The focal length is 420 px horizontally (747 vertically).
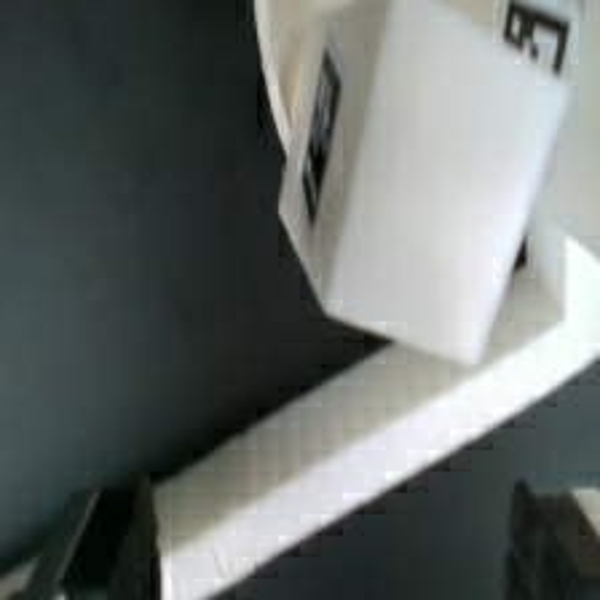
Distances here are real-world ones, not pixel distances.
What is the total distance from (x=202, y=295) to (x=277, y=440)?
0.174ft

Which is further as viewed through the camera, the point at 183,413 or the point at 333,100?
the point at 183,413

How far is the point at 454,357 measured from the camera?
0.088 m

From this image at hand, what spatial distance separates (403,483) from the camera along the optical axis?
24.1cm

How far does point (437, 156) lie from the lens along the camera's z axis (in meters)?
0.075

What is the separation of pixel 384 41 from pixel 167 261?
0.454ft

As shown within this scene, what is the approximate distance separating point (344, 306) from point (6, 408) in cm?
18.5

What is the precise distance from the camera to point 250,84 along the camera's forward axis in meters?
0.170

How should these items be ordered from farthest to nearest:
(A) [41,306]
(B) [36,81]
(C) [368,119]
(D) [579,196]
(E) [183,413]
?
(E) [183,413] > (A) [41,306] > (B) [36,81] > (D) [579,196] > (C) [368,119]

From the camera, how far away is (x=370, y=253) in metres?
0.079

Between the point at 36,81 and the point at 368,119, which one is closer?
the point at 368,119

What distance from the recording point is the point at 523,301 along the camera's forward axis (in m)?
0.198

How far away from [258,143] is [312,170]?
0.078 metres

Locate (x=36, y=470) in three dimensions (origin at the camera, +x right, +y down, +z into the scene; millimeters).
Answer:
(-129, 47, 204)

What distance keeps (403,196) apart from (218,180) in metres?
0.117

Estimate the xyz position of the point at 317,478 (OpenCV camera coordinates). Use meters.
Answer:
(0.006, 0.046, 0.190)

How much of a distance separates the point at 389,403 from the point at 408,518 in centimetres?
7.5

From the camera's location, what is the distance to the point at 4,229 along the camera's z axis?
0.563ft

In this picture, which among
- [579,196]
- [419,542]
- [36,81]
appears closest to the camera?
[579,196]

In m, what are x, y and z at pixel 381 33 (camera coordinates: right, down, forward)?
(0.013, -0.024, 0.069)

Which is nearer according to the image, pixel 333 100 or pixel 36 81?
pixel 333 100

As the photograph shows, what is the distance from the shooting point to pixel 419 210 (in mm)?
78

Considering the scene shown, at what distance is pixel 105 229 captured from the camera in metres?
0.178
